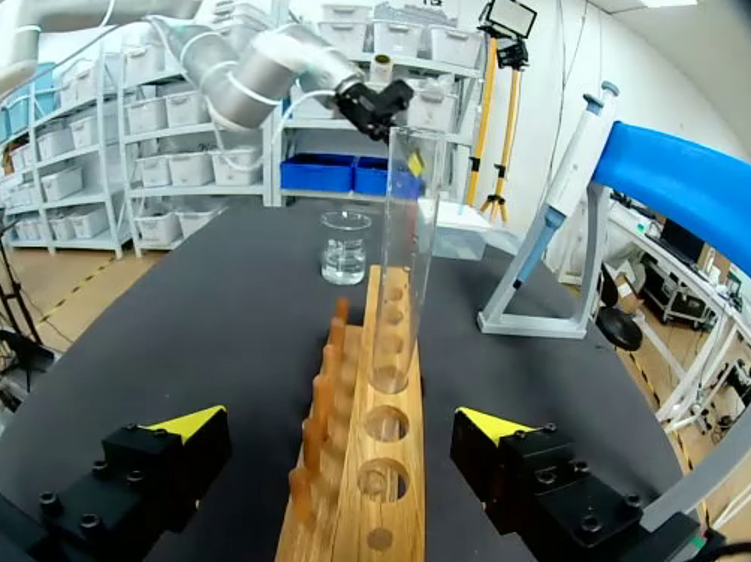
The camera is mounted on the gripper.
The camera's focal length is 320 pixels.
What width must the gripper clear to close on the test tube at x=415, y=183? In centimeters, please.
1.9 centimeters

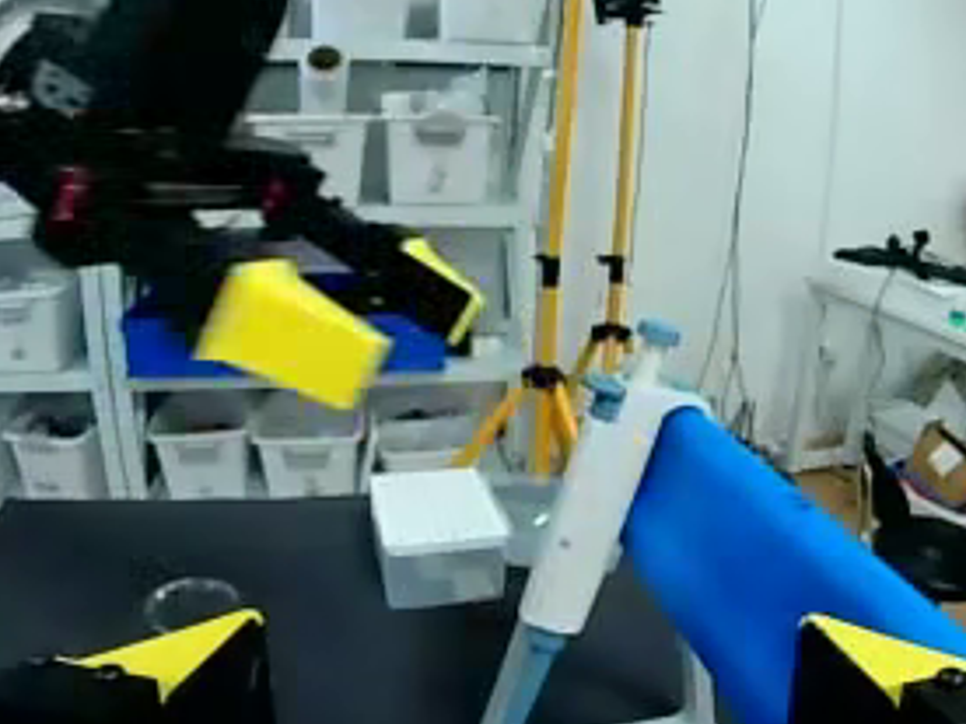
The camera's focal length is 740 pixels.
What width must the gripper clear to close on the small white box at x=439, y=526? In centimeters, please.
10.5 centimeters

